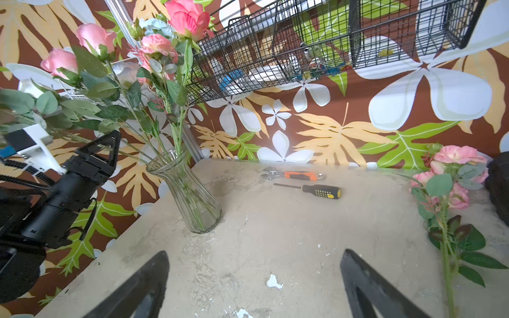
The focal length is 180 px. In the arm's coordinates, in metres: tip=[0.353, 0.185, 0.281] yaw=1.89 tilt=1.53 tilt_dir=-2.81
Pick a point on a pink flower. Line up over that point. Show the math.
Pink flower: pixel (451, 176)
Going straight down, the gripper lands: below the picture
Offset right in the picture ≈ 0.303 m
Offset up in the picture ≈ 0.204 m
Picture right, in the arm's axes = (cos(yaw), sin(yaw)) = (cos(1.89), sin(1.89)) = (-0.314, 0.949)
Picture up, in the arm's axes = (-sin(yaw), cos(yaw)) = (-0.949, -0.314)
Move = offset right × picture right + offset up × picture up = 0.303 × (-0.314, 0.949) + 0.204 × (-0.949, -0.314) = (-0.289, 0.223) m
Goal = tip + move = (0.353, 0.185) + (-0.289, 0.223) = (0.064, 0.408) m
Distance to move = √((-0.289)² + 0.223²) = 0.365 m
Lined up before moving (within 0.02 m)? 0.365 ≥ 0.02, so no
